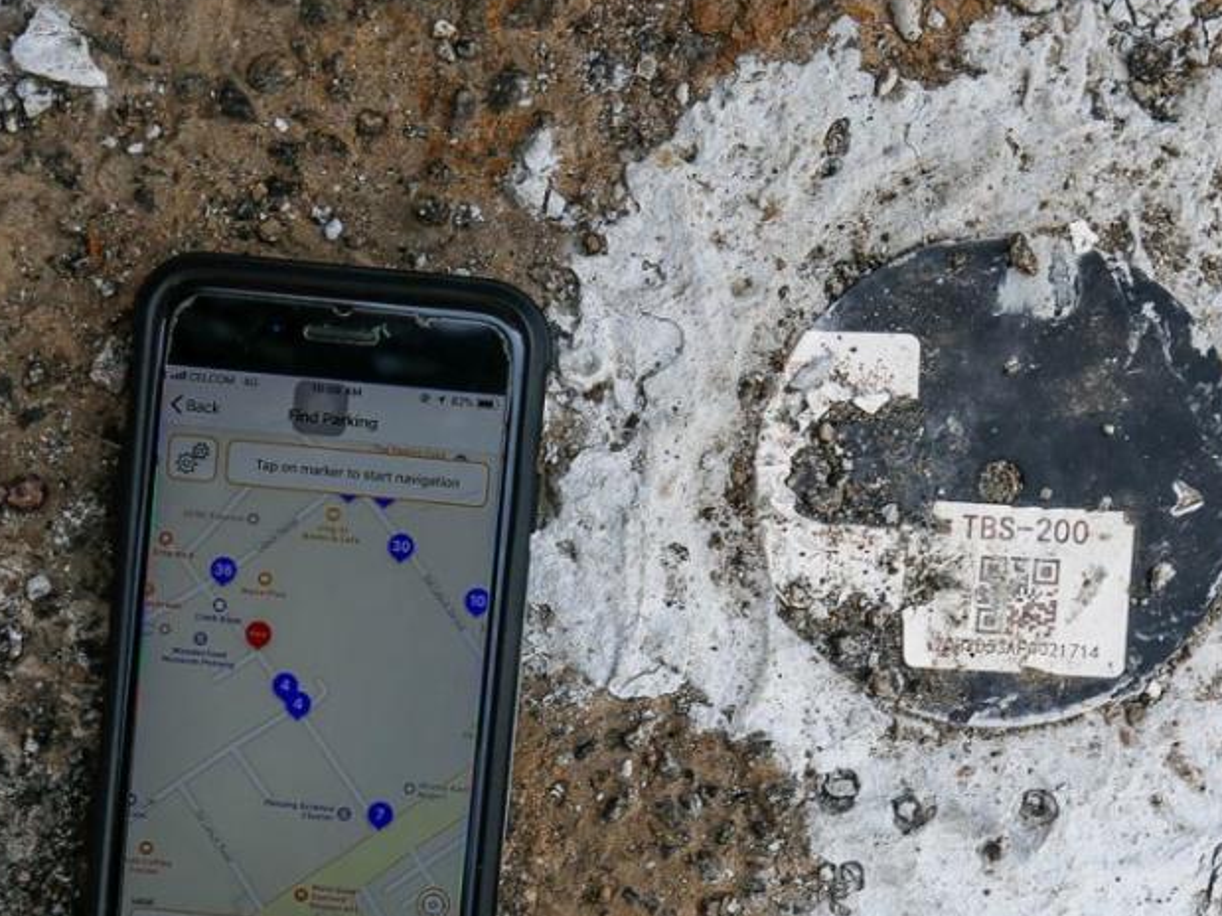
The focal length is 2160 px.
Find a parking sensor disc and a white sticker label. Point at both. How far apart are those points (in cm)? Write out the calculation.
Parking sensor disc: pixel (1001, 482), depth ≈ 38.3 cm
White sticker label: pixel (1023, 591), depth ≈ 38.5 cm
Gap in the image plane ≈ 2.0 cm
Depth gap = 38.5 - 38.3 = 0.2 cm
Total distance = sqrt(gap in the image plane^2 + depth gap^2) = sqrt(2.0^2 + 0.2^2) = 2.0 cm
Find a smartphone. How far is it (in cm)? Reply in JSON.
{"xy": [312, 676], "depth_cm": 37.3}
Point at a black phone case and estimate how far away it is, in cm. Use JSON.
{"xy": [492, 703], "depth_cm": 37.4}
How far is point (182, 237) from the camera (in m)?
0.379
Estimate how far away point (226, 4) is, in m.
0.379
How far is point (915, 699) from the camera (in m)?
0.388
